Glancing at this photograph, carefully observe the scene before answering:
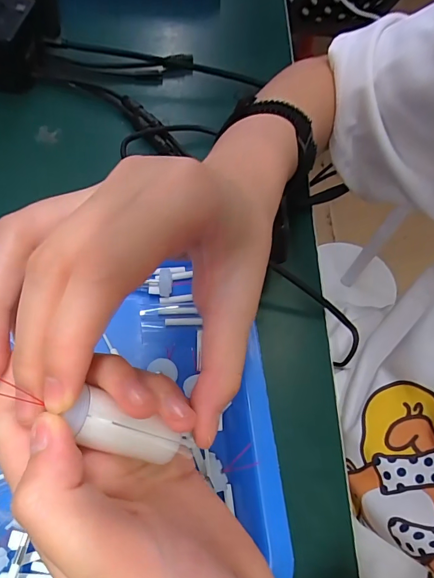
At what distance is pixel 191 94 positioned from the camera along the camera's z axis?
0.453 m

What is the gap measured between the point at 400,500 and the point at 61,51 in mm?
531

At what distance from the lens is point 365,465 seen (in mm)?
319

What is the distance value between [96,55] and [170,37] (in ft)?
0.362

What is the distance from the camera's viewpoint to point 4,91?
1.350ft

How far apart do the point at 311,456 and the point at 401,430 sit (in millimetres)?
105

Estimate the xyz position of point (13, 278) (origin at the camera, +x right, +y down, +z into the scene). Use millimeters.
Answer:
(-64, -3, 112)

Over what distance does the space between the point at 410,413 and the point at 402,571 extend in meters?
0.153

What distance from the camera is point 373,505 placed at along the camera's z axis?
0.299 metres

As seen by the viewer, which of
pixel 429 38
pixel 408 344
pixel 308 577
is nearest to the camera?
pixel 308 577

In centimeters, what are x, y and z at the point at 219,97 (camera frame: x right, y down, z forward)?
(-0.4, -19.5, 45.0)

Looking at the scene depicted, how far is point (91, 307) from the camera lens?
0.324 ft

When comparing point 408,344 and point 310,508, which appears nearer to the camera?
point 310,508

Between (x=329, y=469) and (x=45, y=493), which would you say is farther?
(x=329, y=469)

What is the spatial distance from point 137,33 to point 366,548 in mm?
607

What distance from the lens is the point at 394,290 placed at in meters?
1.223

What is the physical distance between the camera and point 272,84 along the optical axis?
336 millimetres

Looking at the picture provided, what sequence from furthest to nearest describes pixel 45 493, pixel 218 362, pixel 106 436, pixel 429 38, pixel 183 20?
pixel 183 20
pixel 429 38
pixel 218 362
pixel 106 436
pixel 45 493

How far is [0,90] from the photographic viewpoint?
0.410 meters

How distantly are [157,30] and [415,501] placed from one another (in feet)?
1.823

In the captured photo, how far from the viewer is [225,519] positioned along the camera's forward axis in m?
0.129

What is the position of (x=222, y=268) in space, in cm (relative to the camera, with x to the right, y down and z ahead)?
(0.1, -0.6, 14.7)

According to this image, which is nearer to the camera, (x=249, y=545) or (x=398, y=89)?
(x=249, y=545)
